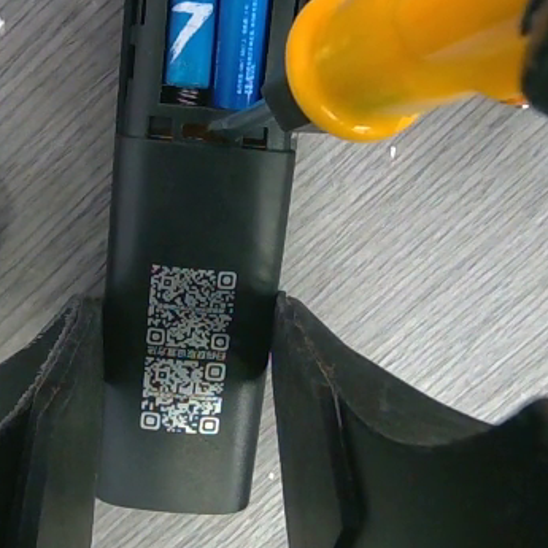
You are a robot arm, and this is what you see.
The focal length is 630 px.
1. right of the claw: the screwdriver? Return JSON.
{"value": true}
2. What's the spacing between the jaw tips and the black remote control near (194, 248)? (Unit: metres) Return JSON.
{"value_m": 0.02}
